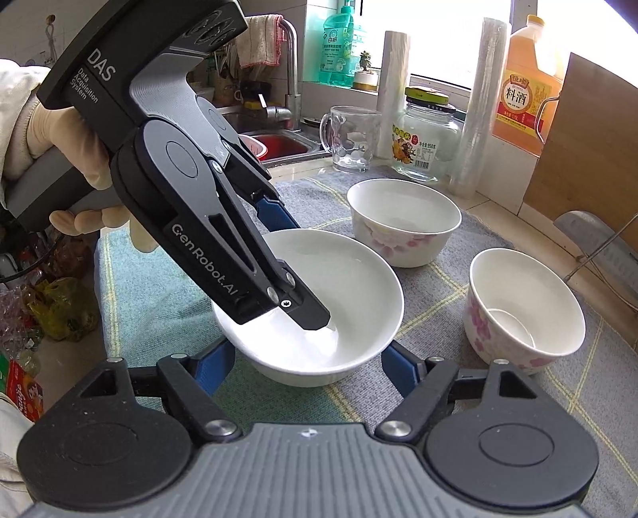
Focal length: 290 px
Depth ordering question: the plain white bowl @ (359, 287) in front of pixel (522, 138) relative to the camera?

yes

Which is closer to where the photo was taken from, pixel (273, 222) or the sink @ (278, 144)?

The closer one is pixel (273, 222).

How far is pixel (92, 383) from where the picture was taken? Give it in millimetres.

67 mm, roughly.

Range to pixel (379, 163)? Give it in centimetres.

Somewhere near 48.7 cm.

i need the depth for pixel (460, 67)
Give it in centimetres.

Somewhere near 48.1 cm.

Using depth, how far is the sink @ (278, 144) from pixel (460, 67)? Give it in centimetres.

46.0 cm or so.

